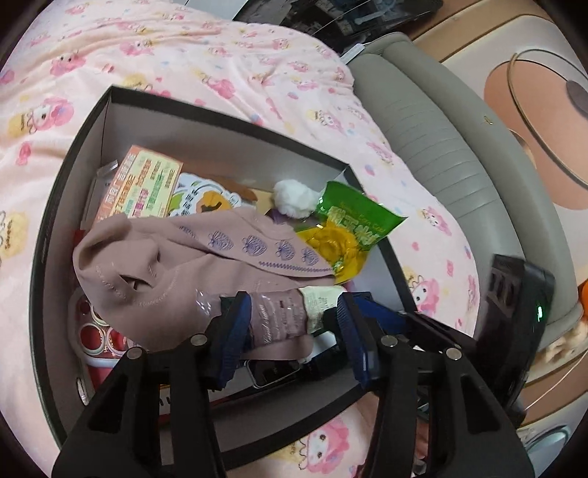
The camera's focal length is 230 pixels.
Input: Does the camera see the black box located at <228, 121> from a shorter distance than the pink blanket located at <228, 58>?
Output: yep
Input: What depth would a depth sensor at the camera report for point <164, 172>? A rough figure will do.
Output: 159 mm
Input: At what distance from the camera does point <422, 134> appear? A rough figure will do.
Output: 654 mm
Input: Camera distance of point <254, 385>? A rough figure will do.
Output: 137 mm
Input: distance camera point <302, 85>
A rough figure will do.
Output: 505 mm
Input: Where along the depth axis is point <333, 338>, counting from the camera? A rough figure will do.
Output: 196 mm
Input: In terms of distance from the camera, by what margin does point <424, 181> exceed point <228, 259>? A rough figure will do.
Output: 487 mm
